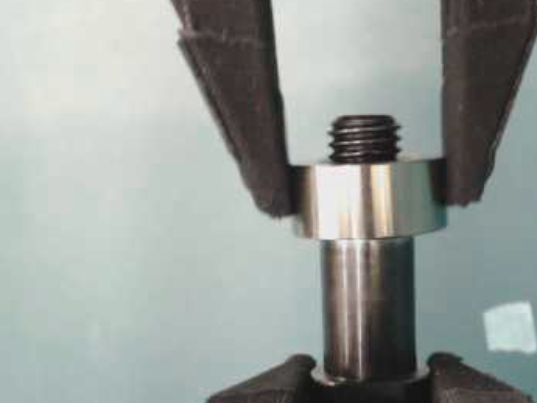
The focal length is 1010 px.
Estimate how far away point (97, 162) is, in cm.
26.4
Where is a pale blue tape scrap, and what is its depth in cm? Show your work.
Pixel: (509, 327)
Edges: (506, 302), (513, 353)
Span in pixels = √((513 − 506)² + (353 − 302)²) = 51 px
True span ≈ 1.2 cm
Depth = focal length × true span / span in pixels = 1010 × 1.2 / 51 = 23.8 cm
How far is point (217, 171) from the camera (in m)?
0.260
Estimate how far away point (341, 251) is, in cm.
15.0
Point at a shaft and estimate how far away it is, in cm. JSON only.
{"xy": [368, 297], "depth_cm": 15.1}
